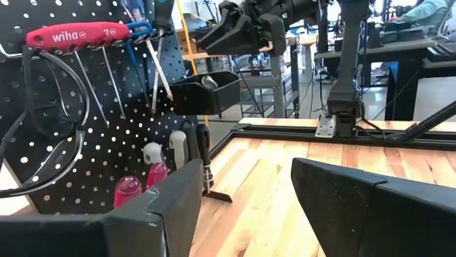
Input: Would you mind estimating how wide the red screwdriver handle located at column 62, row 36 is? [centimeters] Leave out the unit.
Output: 2.8
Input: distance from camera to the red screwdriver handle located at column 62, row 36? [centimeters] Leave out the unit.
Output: 24.5
